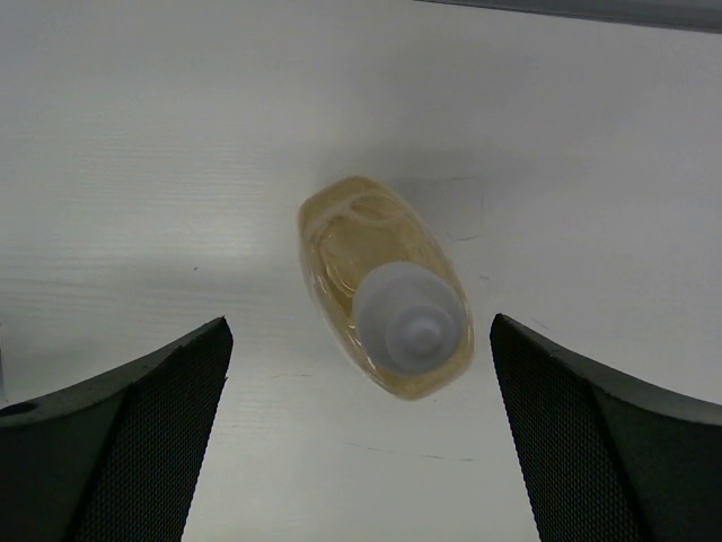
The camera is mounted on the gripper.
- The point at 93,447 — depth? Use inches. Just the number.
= 2.9
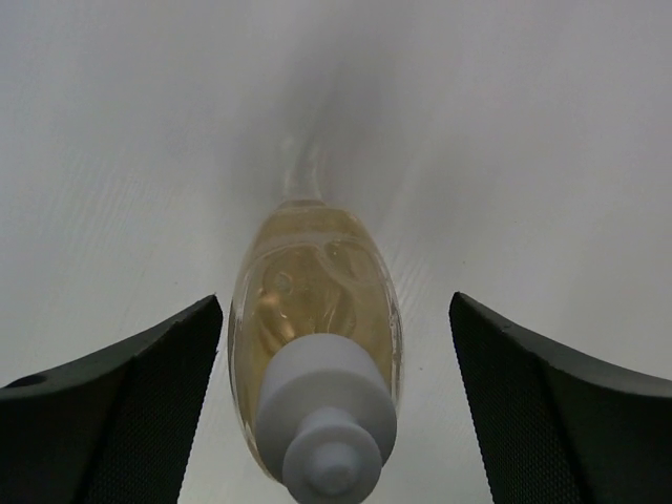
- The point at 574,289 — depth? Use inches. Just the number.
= 10.9
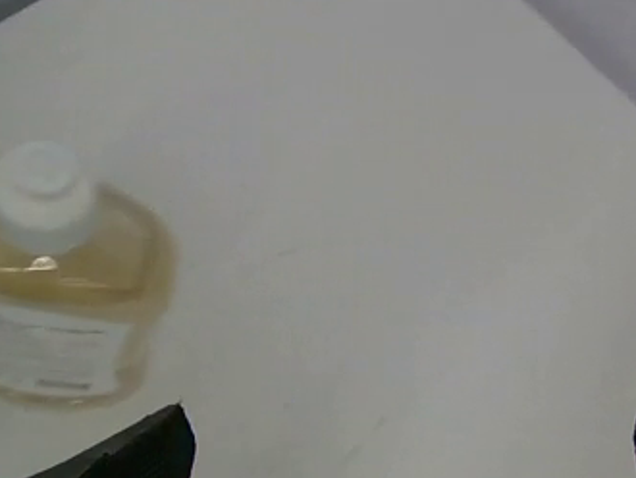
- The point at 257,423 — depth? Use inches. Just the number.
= 16.0
